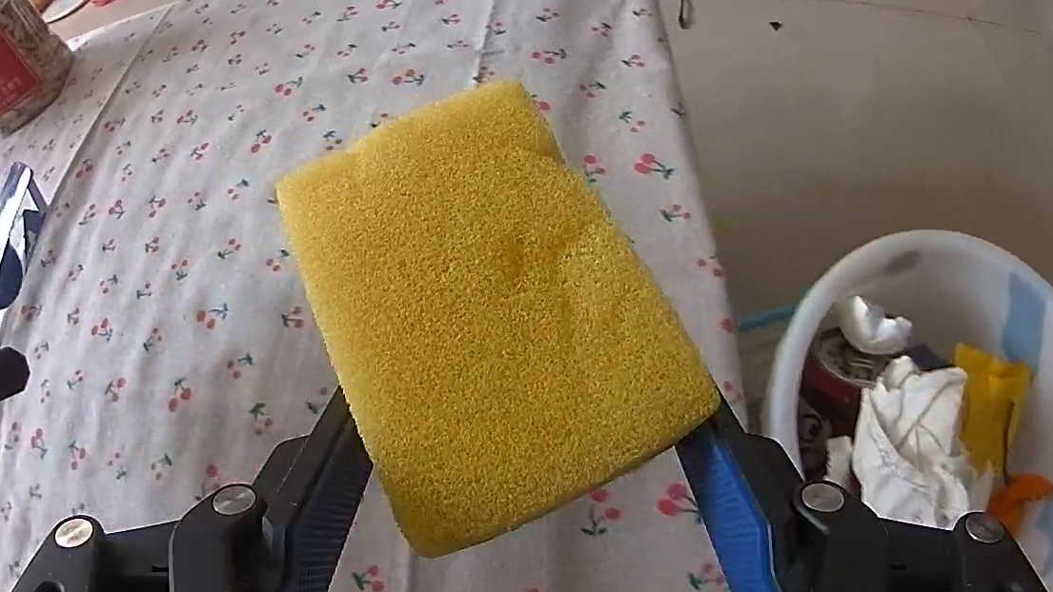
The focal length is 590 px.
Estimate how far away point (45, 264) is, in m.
0.279
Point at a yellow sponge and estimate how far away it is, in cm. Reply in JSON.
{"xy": [512, 362], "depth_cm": 9.8}
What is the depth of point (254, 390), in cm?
22.2
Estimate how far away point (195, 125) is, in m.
0.326
